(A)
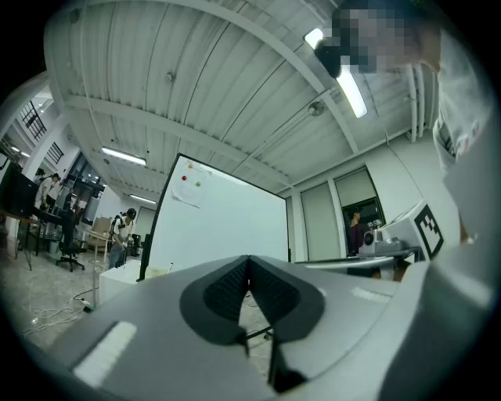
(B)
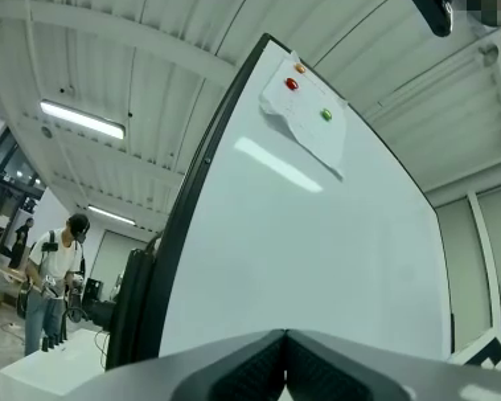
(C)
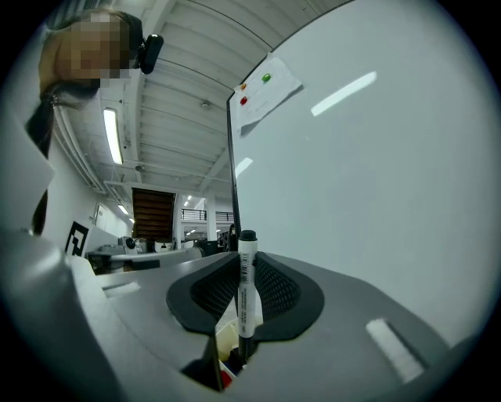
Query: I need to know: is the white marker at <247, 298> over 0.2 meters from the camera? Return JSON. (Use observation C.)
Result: {"result": false}
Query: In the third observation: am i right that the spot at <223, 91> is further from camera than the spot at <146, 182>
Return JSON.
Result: {"result": false}
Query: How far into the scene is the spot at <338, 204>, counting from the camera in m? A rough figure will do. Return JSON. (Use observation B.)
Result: {"result_m": 0.3}
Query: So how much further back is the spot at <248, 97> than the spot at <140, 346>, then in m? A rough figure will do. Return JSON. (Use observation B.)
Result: {"result_m": 0.2}
